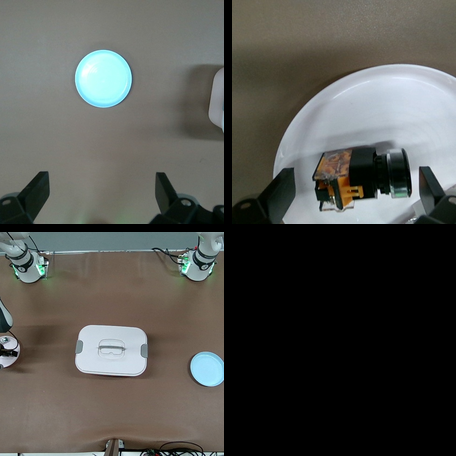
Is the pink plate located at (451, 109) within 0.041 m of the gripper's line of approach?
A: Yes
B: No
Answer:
B
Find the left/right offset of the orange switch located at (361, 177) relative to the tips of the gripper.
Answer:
Right by 0.005 m
